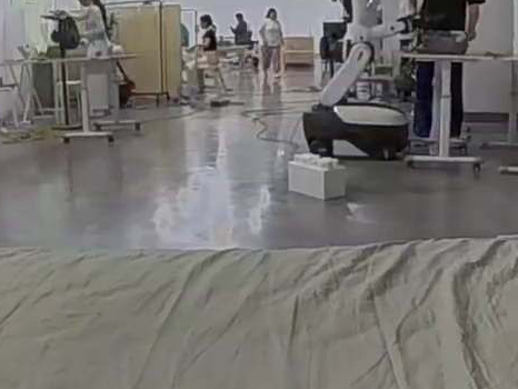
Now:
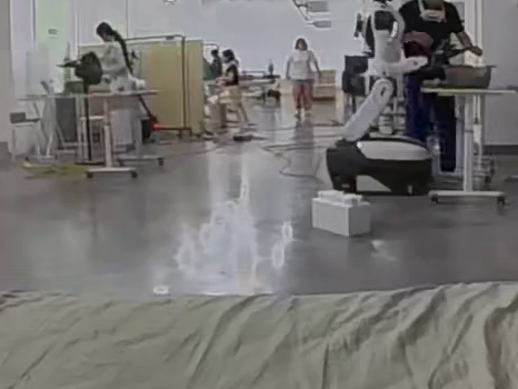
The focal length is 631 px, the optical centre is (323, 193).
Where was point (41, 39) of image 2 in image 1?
[18, 4]
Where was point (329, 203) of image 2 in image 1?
[305, 167]
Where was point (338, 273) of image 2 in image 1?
[313, 235]
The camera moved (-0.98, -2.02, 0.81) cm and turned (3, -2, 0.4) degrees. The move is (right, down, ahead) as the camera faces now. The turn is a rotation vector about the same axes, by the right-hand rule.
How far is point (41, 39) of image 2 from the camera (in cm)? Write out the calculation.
In image 1: (18, 4)
Lens distortion: too large to triangulate
Depth by eye ≈ 694.6 cm
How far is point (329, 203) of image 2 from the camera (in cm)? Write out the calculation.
In image 1: (305, 167)
Lens distortion: small
Corrected for the turn = (305, 167) rotated by (-3, 2, -0.4) degrees = (327, 200)
Parallax in y = 200 − 203 = -3 px, too small to triangulate
Depth by eye ≈ 333.4 cm
